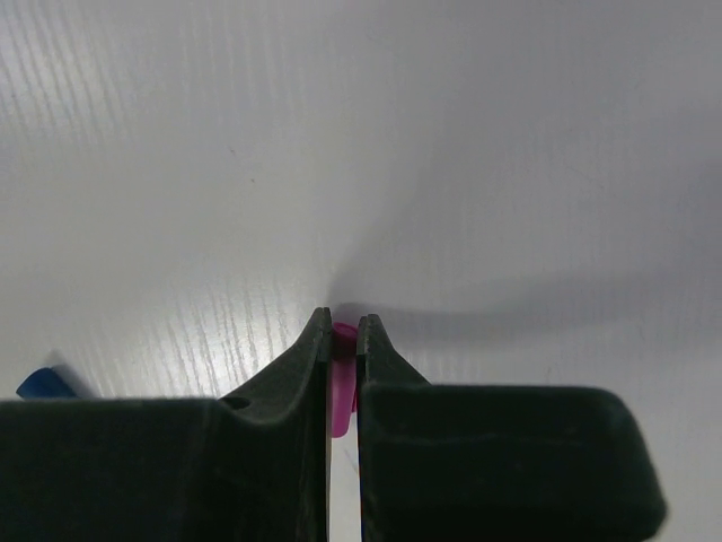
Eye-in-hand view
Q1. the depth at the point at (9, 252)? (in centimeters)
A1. 15.1

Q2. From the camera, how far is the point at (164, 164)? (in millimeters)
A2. 142

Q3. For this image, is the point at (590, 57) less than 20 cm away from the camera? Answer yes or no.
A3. yes

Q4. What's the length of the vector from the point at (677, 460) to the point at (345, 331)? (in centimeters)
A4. 14.4

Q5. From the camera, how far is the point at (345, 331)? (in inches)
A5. 4.9

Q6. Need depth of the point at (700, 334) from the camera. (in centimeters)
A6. 15.4

